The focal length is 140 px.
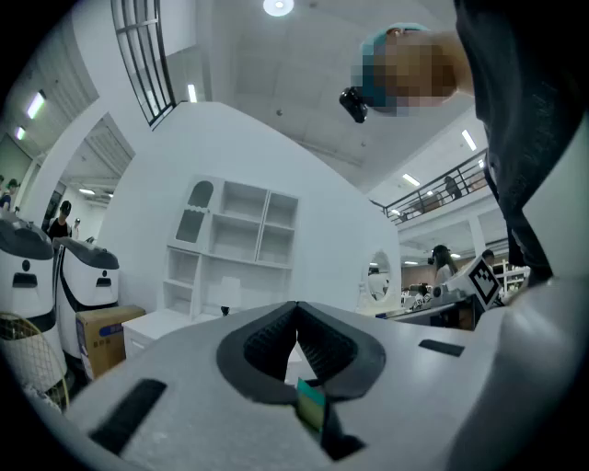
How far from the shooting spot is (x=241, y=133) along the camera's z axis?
1594mm

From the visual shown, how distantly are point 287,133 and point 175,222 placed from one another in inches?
203.46

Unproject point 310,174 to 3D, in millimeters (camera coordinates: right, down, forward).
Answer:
(201, -769, 1692)

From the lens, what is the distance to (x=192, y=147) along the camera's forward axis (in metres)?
1.331

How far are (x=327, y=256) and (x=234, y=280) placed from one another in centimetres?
95.6

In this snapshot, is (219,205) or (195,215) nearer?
(195,215)

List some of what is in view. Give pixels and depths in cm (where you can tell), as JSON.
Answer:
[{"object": "table lamp", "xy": [226, 292], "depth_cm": 74.4}, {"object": "white table", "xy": [157, 320]}, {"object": "cardboard box", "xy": [100, 336]}]

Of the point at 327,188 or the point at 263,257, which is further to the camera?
the point at 327,188

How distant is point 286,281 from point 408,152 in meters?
6.309

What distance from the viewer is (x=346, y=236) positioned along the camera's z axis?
1.578 meters

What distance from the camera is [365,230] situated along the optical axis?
171.0cm

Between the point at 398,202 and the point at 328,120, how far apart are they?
12.407 ft

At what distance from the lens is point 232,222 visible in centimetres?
112.0

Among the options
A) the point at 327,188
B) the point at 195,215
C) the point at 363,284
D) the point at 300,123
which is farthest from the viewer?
the point at 300,123

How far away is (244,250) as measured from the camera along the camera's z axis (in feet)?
3.982

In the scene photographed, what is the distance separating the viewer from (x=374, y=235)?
5.705ft

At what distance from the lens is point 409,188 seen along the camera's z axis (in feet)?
16.986

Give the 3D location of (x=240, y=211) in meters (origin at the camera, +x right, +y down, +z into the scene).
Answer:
(-0.530, -0.226, 1.296)
